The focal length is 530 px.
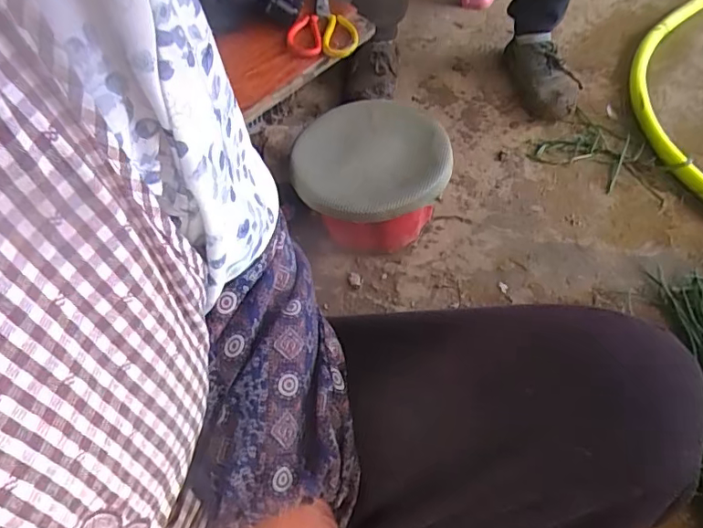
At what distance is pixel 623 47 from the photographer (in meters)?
1.135

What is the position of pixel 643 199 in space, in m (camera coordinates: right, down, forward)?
(0.505, -0.112, 0.884)

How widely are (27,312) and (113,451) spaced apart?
0.066 m

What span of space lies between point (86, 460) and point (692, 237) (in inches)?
35.66

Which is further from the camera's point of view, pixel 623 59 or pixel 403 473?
pixel 623 59

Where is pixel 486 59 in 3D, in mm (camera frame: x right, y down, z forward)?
(286, -433, 1086)

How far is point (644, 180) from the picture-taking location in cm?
90.2

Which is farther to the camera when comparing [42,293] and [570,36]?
[570,36]

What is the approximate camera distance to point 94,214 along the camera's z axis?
181 mm

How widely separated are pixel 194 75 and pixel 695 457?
0.277m

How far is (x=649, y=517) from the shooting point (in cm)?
25.0

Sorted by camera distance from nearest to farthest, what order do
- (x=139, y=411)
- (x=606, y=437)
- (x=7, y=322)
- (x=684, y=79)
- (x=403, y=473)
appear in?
(x=7, y=322) → (x=139, y=411) → (x=606, y=437) → (x=403, y=473) → (x=684, y=79)

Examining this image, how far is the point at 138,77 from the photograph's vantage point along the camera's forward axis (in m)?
0.186

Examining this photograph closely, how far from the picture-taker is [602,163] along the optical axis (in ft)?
3.036

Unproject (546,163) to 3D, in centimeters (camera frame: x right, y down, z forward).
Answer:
(35.6, -18.5, 94.0)

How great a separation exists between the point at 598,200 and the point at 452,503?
0.749 m

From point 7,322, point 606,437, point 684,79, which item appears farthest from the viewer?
point 684,79

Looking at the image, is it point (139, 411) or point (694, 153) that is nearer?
point (139, 411)

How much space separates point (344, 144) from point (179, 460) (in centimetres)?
61.1

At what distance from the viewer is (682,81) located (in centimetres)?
104.7

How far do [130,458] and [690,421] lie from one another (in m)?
0.243

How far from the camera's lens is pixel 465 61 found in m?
1.105

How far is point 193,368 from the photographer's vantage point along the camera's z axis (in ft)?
0.808
